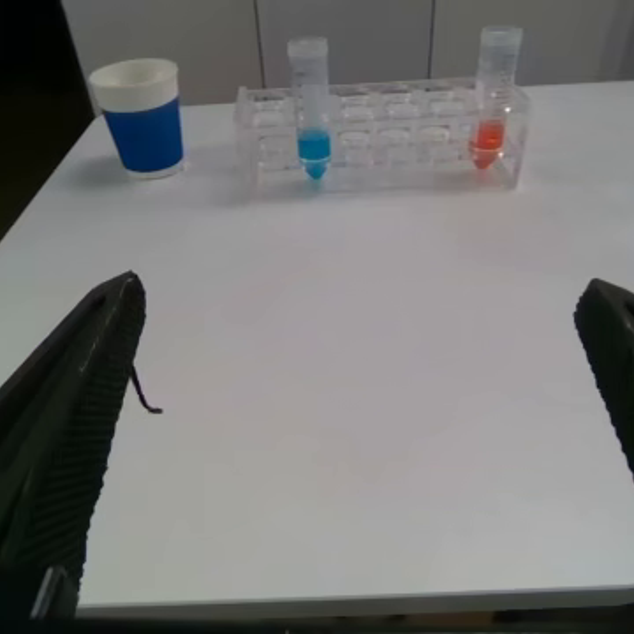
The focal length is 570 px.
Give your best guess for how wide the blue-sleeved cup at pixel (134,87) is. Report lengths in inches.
Around 2.6 in
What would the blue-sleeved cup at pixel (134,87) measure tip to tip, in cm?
Around 10.6 cm
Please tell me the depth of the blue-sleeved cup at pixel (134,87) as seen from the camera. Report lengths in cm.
Around 47.6 cm
